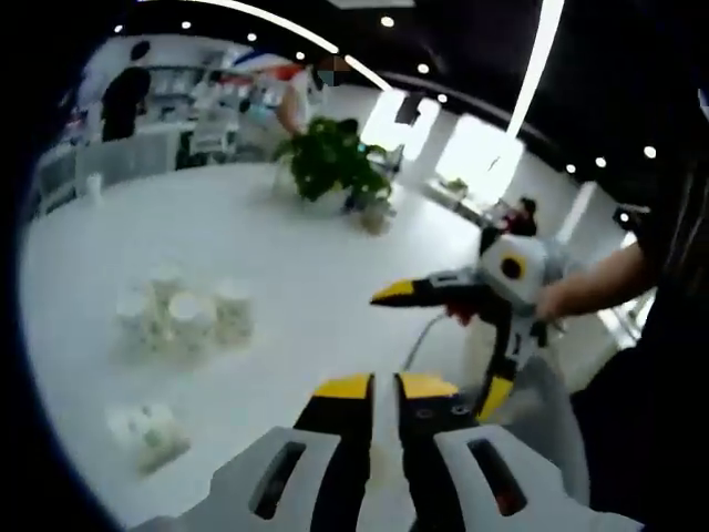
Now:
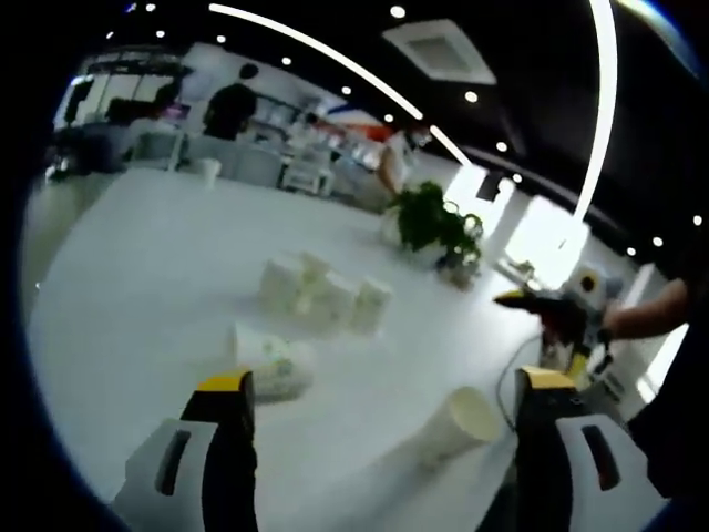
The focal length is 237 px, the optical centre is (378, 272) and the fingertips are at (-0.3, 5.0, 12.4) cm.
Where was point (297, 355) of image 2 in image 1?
[159, 420]
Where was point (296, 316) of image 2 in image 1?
[163, 352]
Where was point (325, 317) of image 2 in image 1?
[185, 351]
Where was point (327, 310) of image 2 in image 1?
[183, 345]
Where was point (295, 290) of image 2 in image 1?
[150, 328]
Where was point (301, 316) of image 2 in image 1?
[168, 349]
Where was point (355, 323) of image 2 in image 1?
[222, 338]
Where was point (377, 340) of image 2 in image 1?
[254, 345]
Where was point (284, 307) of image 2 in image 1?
[152, 347]
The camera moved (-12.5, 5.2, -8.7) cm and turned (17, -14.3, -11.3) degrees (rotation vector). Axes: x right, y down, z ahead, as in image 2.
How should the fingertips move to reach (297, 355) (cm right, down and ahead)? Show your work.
Match in image 1: (159, 420)
Lens distortion: too large to triangulate
Depth by eye: about 20.2 cm
Right of the camera: about -7.6 cm
Down from the camera: about 7.7 cm
From the fingertips = (right, down, depth) - fingertips = (-7.6, 7.7, 20.2) - (-0.3, 5.0, 12.4) = (-7.3, 2.7, 7.8) cm
Would the fingertips close on that exact spot? no
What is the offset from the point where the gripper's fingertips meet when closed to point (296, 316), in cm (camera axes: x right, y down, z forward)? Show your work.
Match in image 1: (163, 352)
Lens distortion: too large to triangulate
Depth by eye: about 32.2 cm
Right of the camera: about -11.8 cm
Down from the camera: about 6.3 cm
From the fingertips = (right, down, depth) - fingertips = (-11.8, 6.3, 32.2) - (-0.3, 5.0, 12.4) = (-11.5, 1.3, 19.8) cm
Would the fingertips close on that exact spot? no
